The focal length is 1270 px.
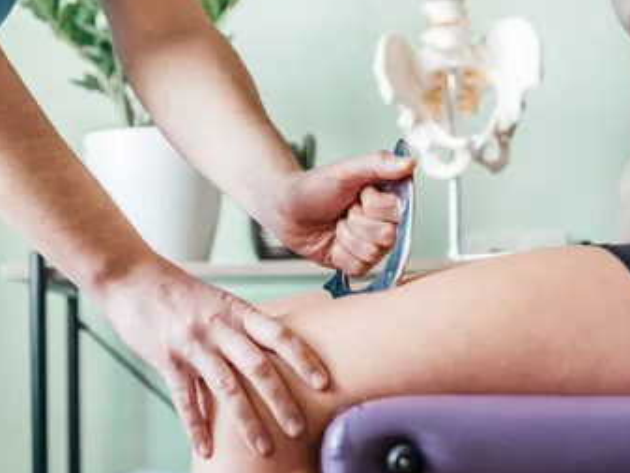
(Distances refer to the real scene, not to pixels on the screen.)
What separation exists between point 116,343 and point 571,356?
135cm

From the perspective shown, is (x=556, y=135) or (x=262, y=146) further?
(x=556, y=135)

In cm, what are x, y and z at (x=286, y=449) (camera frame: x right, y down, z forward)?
(-2, 13, 76)

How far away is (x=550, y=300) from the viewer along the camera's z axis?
2.66 feet

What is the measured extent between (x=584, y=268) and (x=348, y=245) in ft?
0.54

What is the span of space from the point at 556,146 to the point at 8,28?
918 mm

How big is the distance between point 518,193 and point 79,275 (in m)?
1.41

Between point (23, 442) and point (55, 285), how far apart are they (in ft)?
1.26

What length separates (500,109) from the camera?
6.00 feet

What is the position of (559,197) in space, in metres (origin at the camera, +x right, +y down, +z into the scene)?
(0.39, -0.06, 2.06)

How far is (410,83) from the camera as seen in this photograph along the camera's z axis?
182cm

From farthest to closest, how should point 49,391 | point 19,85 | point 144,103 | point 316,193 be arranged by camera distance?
point 49,391 > point 144,103 > point 316,193 > point 19,85

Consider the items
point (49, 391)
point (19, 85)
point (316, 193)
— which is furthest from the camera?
point (49, 391)

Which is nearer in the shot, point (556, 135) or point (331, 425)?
point (331, 425)

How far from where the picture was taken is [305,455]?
770 mm

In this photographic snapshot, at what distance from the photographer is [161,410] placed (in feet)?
6.76

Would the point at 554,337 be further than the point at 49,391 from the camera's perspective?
No

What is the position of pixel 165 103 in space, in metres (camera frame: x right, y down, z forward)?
(-0.12, -0.11, 1.02)

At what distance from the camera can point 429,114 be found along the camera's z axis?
1.84 m

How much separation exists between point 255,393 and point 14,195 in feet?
0.60

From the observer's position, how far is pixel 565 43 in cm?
207

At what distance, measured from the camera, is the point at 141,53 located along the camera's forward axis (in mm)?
1050

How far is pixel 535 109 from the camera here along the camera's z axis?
6.77ft
